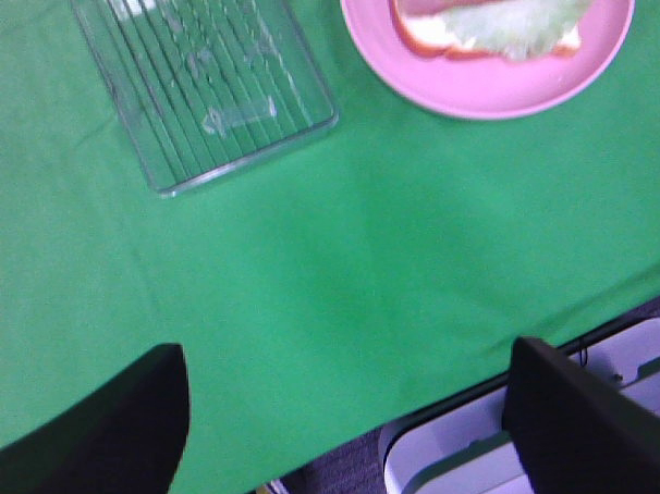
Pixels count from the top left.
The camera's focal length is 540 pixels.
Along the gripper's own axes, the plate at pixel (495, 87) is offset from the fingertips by 114 millimeters to the right, 34 millimeters up and 309 millimeters forward.
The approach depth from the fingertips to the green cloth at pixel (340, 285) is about 252 millimeters.
